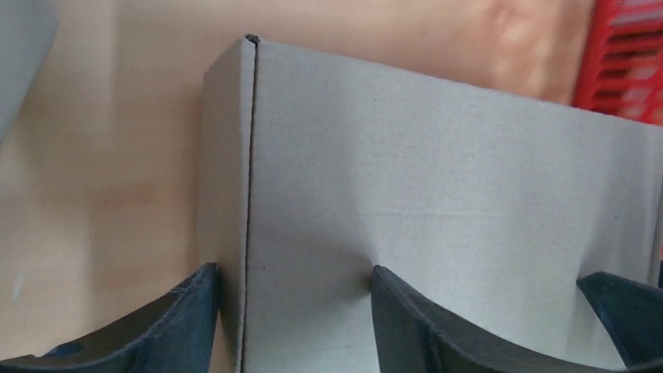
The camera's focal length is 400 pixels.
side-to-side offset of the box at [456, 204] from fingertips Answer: 6.7 cm right
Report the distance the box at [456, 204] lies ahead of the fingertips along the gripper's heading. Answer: 3.2 cm
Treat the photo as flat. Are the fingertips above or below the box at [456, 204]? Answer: below
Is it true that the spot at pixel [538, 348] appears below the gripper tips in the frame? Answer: yes
